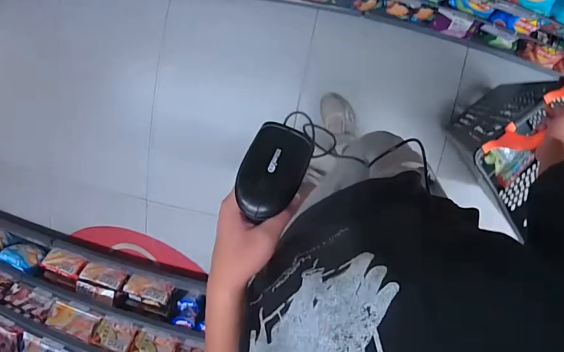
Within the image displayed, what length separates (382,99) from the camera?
1.398 m

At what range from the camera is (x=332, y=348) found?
280mm

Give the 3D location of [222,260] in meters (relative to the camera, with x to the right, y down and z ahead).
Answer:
(-0.068, 0.094, 0.426)

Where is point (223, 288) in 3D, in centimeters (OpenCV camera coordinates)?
(-6.8, 12.6, 42.3)

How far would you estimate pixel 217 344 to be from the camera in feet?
1.381

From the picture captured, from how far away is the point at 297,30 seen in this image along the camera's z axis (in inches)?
54.31

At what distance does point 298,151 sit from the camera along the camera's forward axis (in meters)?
0.405

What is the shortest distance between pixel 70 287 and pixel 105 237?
31.8cm

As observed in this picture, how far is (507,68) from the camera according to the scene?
1.201 metres

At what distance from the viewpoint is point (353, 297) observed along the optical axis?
0.313m

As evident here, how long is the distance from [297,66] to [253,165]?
108.1 centimetres

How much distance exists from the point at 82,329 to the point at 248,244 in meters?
1.209

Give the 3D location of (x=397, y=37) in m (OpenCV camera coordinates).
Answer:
(0.412, -0.507, 1.313)

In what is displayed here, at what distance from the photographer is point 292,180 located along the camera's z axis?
40.4 centimetres

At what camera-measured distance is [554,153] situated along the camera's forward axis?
564 mm
